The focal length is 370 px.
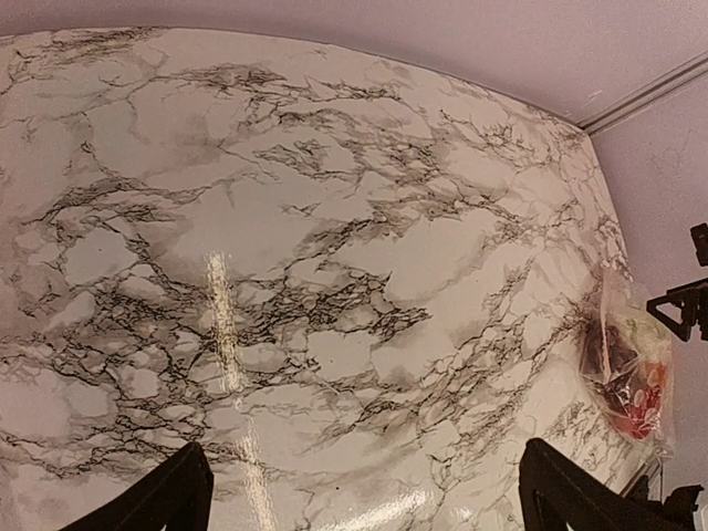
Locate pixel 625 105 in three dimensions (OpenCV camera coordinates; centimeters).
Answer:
(55.5, -35.0, 59.3)

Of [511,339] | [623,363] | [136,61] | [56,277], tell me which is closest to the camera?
[56,277]

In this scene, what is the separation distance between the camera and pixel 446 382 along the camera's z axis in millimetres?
342

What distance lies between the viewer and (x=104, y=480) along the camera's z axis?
191mm

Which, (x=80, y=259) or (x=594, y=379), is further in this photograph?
(x=594, y=379)

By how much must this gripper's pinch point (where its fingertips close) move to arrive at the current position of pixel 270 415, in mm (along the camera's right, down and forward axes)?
(-69, 54, 168)

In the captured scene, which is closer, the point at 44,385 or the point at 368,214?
the point at 44,385

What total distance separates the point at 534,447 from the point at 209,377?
0.746 feet

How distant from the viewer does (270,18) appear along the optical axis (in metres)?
0.338

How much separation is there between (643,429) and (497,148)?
0.481 meters

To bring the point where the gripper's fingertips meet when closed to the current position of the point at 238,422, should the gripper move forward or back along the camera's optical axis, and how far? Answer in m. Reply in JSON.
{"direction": "forward", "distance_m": 0.156}

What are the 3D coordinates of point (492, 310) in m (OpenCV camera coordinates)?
(0.145, 0.041, 0.392)

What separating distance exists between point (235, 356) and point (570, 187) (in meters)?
0.576

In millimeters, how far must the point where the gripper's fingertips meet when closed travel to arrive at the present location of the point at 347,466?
213

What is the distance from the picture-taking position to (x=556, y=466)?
7.3 centimetres

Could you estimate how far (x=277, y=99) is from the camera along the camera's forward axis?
329 millimetres

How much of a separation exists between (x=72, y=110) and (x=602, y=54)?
715mm

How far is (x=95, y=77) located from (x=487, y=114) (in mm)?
488

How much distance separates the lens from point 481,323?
1.248 feet

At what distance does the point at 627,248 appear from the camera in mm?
641

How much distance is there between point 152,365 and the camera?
230 millimetres

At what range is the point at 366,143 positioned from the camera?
36.5cm

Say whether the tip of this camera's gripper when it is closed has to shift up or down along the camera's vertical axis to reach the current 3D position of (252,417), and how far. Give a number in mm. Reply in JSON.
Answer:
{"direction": "down", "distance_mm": 54}

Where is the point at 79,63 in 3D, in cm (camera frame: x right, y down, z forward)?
(-26.1, -19.4, 24.0)

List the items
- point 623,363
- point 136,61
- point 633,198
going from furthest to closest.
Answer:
point 633,198
point 623,363
point 136,61

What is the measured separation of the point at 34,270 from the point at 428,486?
37.7 centimetres
